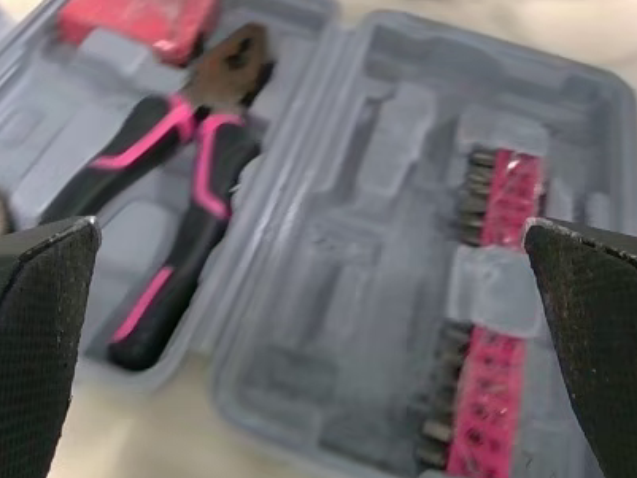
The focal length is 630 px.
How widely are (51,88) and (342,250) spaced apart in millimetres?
130

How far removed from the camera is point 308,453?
16.8cm

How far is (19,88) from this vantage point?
0.758 ft

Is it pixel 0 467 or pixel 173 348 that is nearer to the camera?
pixel 0 467

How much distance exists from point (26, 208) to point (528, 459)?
0.568 ft

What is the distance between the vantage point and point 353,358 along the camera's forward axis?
0.638ft

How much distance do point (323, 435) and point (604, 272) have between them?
113 millimetres

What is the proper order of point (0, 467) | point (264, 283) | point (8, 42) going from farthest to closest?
point (8, 42) → point (264, 283) → point (0, 467)

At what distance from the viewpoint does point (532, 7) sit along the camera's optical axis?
0.325 m

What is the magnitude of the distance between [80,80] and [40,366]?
19.0cm

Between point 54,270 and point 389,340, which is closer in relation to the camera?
point 54,270

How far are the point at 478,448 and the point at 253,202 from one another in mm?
101

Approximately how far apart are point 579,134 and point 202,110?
0.154m

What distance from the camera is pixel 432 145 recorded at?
0.247 meters

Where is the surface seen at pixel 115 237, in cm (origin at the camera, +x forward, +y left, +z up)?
(20.1, 6.7, 0.0)

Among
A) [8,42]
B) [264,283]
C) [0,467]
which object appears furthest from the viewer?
[8,42]

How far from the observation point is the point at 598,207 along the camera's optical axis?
0.239m

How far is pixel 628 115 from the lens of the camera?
0.265 m

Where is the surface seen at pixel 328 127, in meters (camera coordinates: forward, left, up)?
(0.238, -0.003, 0.042)

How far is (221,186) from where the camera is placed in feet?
0.703

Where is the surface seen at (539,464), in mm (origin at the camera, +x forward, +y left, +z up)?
(188, -62, -63)

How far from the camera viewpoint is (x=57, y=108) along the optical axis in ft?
0.754

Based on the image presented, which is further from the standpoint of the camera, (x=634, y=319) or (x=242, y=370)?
(x=242, y=370)
